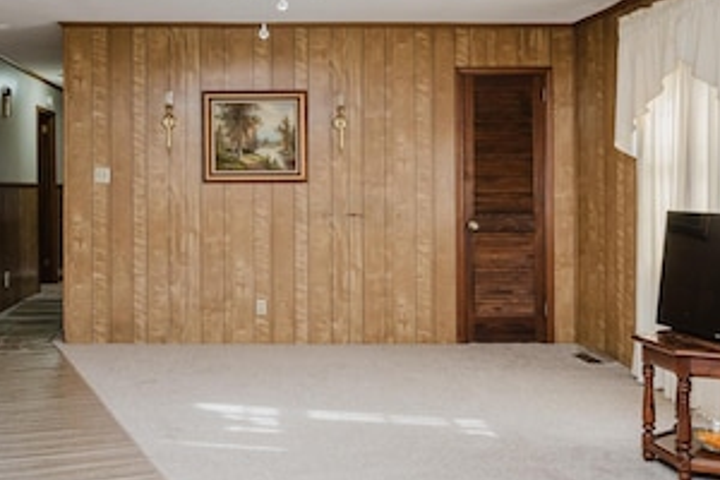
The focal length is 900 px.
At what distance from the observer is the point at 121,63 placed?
22.1 feet

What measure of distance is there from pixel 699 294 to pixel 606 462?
863 mm

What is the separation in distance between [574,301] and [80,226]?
12.5ft

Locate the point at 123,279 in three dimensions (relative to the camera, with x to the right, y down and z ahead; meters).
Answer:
(-1.81, 0.30, 6.75)

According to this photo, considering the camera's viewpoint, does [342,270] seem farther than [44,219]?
No

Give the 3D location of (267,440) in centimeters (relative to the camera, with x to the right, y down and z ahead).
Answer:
(-44, 94, 421)

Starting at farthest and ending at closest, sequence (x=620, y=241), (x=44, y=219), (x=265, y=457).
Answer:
(x=44, y=219)
(x=620, y=241)
(x=265, y=457)

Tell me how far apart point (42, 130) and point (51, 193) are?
864 millimetres

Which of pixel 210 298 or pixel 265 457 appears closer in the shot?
pixel 265 457

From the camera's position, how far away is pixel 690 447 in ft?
12.6

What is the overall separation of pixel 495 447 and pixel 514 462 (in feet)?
0.73

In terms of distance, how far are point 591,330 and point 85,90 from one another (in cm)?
418

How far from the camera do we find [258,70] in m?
6.90

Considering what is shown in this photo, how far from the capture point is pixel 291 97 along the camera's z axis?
691 centimetres

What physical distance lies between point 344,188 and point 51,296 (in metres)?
4.35

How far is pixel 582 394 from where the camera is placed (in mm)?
5350

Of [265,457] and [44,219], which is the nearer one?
[265,457]

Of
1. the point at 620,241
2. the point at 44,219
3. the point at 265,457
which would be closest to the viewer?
the point at 265,457

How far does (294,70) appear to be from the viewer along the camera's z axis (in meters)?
6.93

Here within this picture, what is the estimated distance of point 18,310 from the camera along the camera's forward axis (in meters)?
8.46

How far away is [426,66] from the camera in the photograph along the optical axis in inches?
278

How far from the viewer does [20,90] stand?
9.17 meters

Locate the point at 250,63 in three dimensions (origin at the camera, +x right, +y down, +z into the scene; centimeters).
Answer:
(-85, -135, 689)
